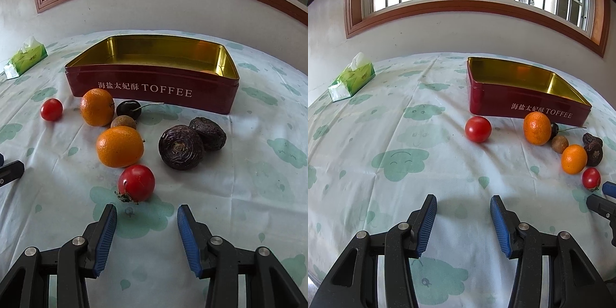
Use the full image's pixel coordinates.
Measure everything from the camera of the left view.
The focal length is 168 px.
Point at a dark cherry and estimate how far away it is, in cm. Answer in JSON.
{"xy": [129, 109], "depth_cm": 17.1}
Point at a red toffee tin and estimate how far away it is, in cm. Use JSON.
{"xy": [153, 84], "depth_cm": 18.3}
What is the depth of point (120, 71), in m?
0.18
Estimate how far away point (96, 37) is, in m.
0.45
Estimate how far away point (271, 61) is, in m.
0.35
